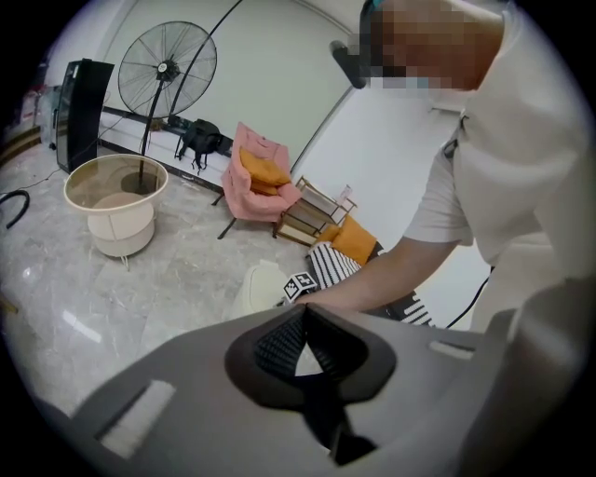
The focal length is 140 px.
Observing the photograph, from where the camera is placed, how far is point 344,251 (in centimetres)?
135.1

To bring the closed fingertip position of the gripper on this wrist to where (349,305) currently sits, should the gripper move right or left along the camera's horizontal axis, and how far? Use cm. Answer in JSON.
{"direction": "right", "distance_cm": 11.8}

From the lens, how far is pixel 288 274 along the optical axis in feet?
4.282

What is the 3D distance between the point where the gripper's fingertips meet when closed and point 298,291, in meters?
0.325

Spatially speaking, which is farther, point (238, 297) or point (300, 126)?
point (300, 126)

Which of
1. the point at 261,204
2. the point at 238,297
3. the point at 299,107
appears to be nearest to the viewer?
the point at 238,297

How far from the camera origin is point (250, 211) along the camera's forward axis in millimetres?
1118

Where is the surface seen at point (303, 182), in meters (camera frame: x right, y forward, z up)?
(0.039, 1.472, 0.599)

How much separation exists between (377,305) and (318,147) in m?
1.630

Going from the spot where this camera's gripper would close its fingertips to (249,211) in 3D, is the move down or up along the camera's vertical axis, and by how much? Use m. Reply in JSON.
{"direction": "up", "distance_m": 0.260}

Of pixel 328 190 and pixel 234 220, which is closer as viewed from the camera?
pixel 234 220

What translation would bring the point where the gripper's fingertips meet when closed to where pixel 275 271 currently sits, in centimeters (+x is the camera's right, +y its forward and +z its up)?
(-13.2, 58.7, -12.3)

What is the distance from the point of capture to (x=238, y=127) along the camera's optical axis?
3.304ft

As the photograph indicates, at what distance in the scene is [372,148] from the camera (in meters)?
1.469

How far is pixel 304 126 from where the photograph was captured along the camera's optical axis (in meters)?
1.437

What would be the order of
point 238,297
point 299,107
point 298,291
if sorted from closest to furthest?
point 298,291 < point 238,297 < point 299,107

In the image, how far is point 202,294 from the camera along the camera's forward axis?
2.398ft

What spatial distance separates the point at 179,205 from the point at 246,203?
2.391 ft

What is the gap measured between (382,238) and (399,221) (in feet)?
0.927

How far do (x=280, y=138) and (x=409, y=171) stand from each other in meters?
1.656

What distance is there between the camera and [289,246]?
165.4 centimetres

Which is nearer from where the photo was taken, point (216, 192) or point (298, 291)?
point (298, 291)

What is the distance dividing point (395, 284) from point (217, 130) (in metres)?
1.941

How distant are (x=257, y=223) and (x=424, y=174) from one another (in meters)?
2.068

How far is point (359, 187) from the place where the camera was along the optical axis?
175.2cm

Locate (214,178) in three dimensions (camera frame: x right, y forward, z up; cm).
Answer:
(-100.6, 144.8, 69.5)

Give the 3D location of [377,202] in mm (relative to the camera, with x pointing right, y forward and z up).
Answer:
(1042, 1711, 460)
